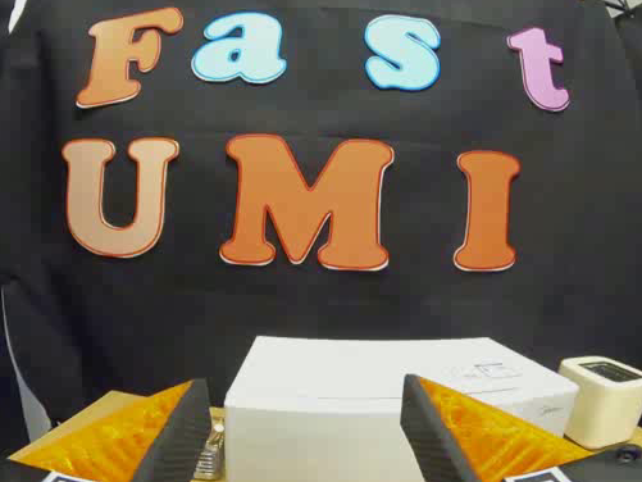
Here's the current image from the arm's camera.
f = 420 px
Q1. Find which of the white toaster @ (609,399) and the white microwave @ (363,441) lies farther from the camera.
(A) the white microwave
(B) the white toaster
A1. (B) the white toaster

Q2. Tell me: the surface at (331,346) or the surface at (602,46), which is nearer the camera?
(A) the surface at (331,346)
(B) the surface at (602,46)
A2. (A) the surface at (331,346)

Q3. How far is the surface at (615,158) from where the picture was taken?
(A) 43 cm
(B) 89 cm
A3. (B) 89 cm

Q4. Estimate depth: the surface at (30,137).
(A) 10 cm
(B) 21 cm
(C) 43 cm
(D) 89 cm
A4. (D) 89 cm

Q5. What depth would a depth sensor at the camera report for the surface at (615,245)?
(A) 89 cm
(B) 180 cm
(C) 364 cm
A5. (A) 89 cm

Q6. The surface at (593,105) — depth?
(A) 90 cm
(B) 148 cm
A6. (A) 90 cm

